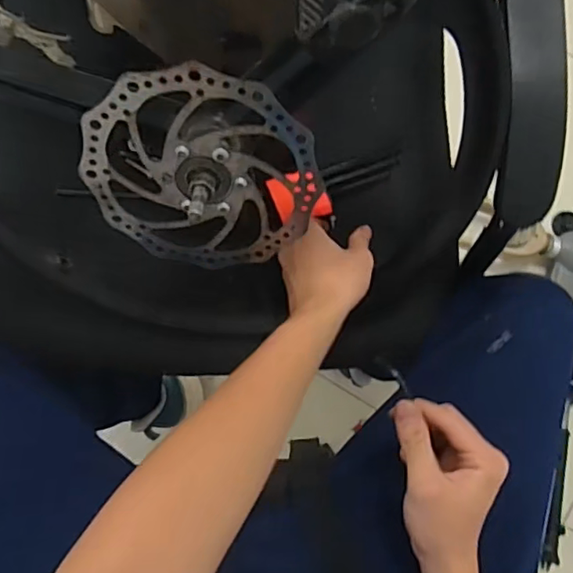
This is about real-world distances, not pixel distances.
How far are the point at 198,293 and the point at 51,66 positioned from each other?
25.4 cm

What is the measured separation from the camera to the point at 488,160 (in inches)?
15.86

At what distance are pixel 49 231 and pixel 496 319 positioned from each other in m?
0.398

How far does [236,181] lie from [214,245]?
2.47 inches

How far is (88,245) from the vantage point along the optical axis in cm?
53.1

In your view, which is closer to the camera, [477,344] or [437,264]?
[477,344]

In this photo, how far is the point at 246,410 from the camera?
354mm

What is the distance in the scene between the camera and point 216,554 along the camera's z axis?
1.064 ft

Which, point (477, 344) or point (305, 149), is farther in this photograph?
point (477, 344)

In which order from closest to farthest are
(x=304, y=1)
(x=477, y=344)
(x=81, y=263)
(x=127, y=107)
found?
(x=304, y=1)
(x=127, y=107)
(x=477, y=344)
(x=81, y=263)

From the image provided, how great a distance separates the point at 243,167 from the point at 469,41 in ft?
0.552

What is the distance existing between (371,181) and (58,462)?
0.385 metres

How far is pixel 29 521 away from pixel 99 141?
0.303 meters

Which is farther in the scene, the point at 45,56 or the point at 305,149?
the point at 45,56

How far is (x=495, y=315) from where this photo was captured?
0.470 meters

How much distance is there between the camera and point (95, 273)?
0.527 m

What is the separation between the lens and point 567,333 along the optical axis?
1.570 ft

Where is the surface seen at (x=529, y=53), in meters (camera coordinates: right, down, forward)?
(0.171, -0.163, 0.379)

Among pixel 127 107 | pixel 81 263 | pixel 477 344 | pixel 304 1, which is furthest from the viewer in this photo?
pixel 81 263

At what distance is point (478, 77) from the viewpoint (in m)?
0.371

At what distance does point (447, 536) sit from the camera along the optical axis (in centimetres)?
36.7

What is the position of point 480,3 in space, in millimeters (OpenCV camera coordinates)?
(121, -174, 337)

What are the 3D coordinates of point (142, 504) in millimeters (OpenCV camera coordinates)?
(-72, 112, 297)
